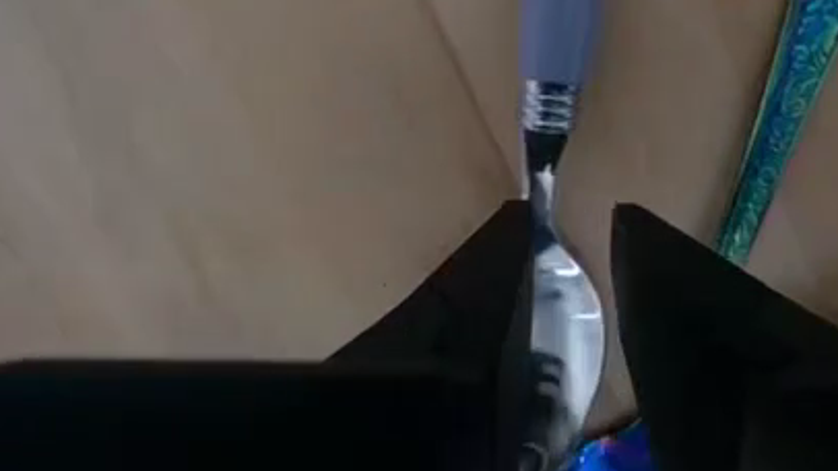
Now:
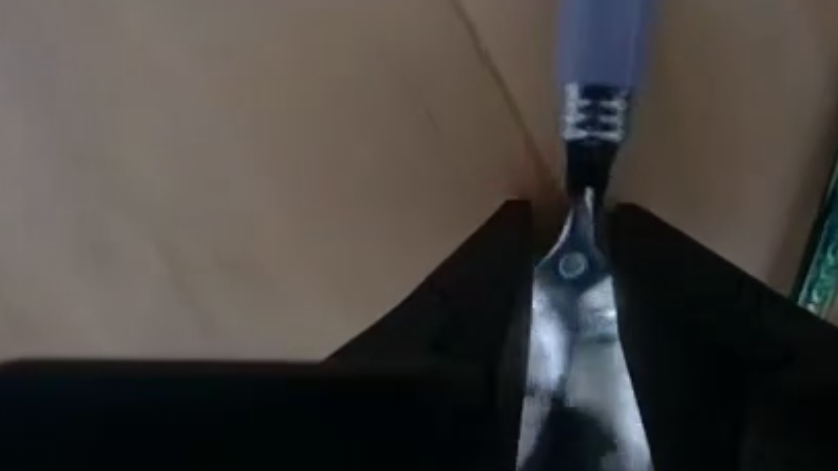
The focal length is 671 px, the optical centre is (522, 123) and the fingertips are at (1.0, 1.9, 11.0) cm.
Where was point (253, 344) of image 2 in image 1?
[254, 317]
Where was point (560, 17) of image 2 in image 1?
[516, 24]
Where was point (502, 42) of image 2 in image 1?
[466, 42]
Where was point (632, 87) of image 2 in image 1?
[579, 85]
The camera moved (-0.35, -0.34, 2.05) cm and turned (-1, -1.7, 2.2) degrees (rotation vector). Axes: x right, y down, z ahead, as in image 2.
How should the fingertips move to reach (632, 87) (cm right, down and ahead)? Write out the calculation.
Match in image 1: (579, 85)
Lens distortion: small
Corrected for the turn = (579, 85) rotated by (1, 1.7, -2.2) degrees = (597, 71)
Disparity in x = 597 - 632 = -35 px
Pixels from centre = 597 - 522 = 75 px
Depth = (focal length · move right - pixels from centre · move ahead) / disparity = (671 · (-0.35) - 75 · 2.05) / (-35) = (-234.85 - 153.75) / (-35) = -388.6 / (-35) = 11.1 cm
Right of the camera = (x - centre x) · depth / focal length = (632 - 522) · 11.1 / 671 = 1.8 cm
Down from the camera = (y - centre y) · depth / focal length = (87 - 123) · 11.1 / 671 = -0.6 cm
Offset = (right, down, depth) - fingertips = (1.8, -0.6, 11.1) - (1.0, 1.9, 11.0) = (0.8, -2.5, 0.1) cm
If I closed now, would that point be between the fingertips? no
